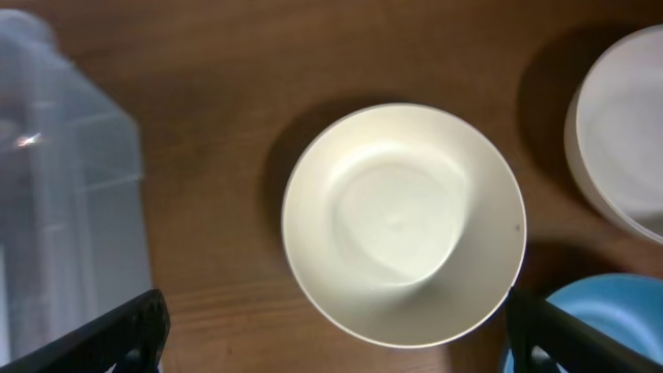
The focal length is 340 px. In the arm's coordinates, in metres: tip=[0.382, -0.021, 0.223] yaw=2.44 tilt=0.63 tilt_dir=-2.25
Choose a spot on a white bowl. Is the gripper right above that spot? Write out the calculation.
White bowl: at (622, 145)
Going straight down, the gripper lands at: (334, 270)
Offset right in the picture: about 0.288 m
Offset up in the picture: about 0.121 m
Picture right, in the arm's axes = (cos(yaw), sin(yaw)) = (cos(2.44), sin(2.44)) = (-0.764, 0.645)
Picture up, in the arm's axes = (-sin(yaw), cos(yaw)) = (-0.645, -0.764)
Move = offset right * picture right + offset up * picture up = 0.288 * (-0.764, 0.645) + 0.121 * (-0.645, -0.764) = (-0.298, 0.093) m
Goal = tip + move = (0.382, -0.021) + (-0.298, 0.093) = (0.084, 0.072) m
Distance to move = sqrt((-0.298)^2 + 0.093^2) = 0.312 m
Lined up (within 0.02 m)? 0.312 >= 0.02, so no
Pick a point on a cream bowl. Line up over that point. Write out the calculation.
Cream bowl: at (403, 224)
Going straight down, the gripper lands at: (334, 270)
Offset right in the picture: about 0.067 m
Offset up in the picture: about 0.043 m
Picture right, in the arm's axes = (cos(yaw), sin(yaw)) = (cos(2.44), sin(2.44)) = (-0.764, 0.645)
Picture up, in the arm's axes = (-sin(yaw), cos(yaw)) = (-0.645, -0.764)
Move = offset right * picture right + offset up * picture up = 0.067 * (-0.764, 0.645) + 0.043 * (-0.645, -0.764) = (-0.079, 0.010) m
Goal = tip + move = (0.382, -0.021) + (-0.079, 0.010) = (0.303, -0.011) m
Distance to move = sqrt((-0.079)^2 + 0.010^2) = 0.080 m
Already lined up (within 0.02 m)? 0.080 >= 0.02, so no
